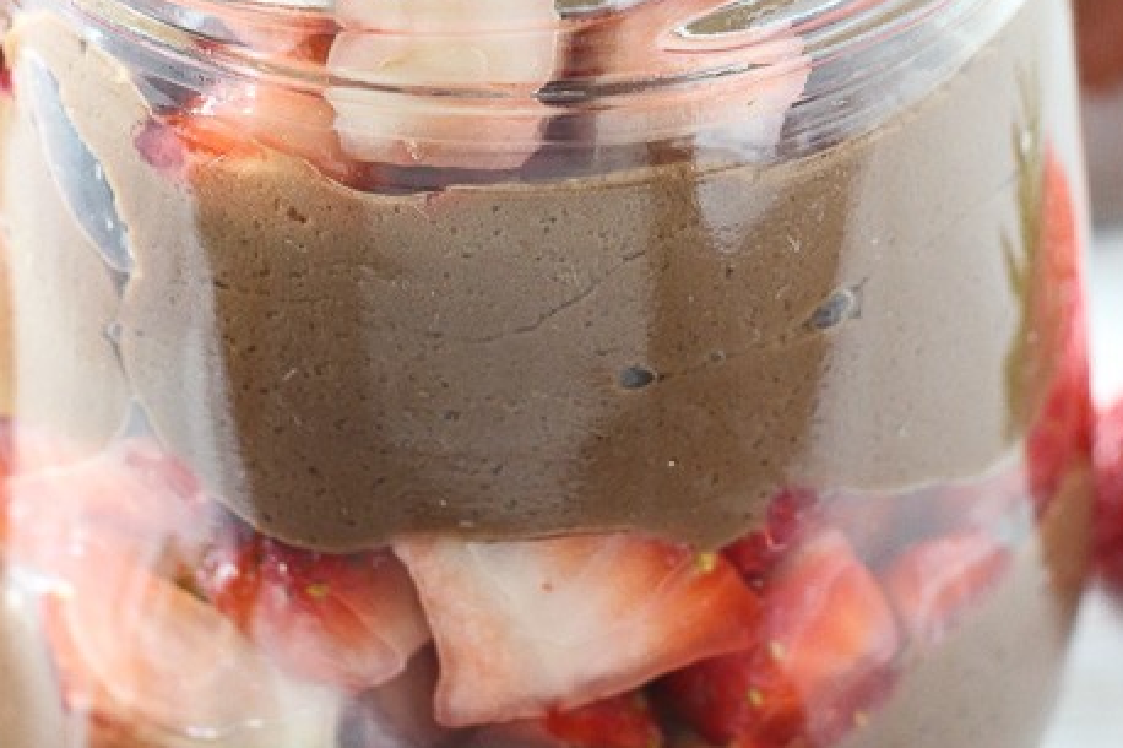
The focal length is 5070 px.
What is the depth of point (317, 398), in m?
0.348
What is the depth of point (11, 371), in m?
0.373
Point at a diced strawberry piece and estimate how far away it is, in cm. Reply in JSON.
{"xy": [567, 616], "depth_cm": 35.0}
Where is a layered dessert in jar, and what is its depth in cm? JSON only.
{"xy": [516, 133], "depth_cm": 33.7}
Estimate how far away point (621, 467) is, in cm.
34.8
